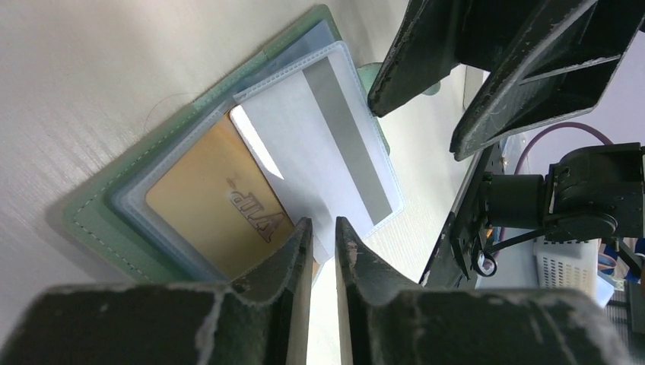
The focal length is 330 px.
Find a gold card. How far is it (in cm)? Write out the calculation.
Pixel: (211, 197)
Endpoints: (189, 242), (261, 171)
Apparent size = sqrt((261 - 189)^2 + (242 - 171)^2) = 101 px
Actual size ≈ 3.9 cm
Depth = focal length * actual size / apparent size = 330 * 3.9 / 101 = 12.7 cm
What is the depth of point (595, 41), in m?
0.136
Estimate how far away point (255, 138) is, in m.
0.131
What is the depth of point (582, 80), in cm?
14.5
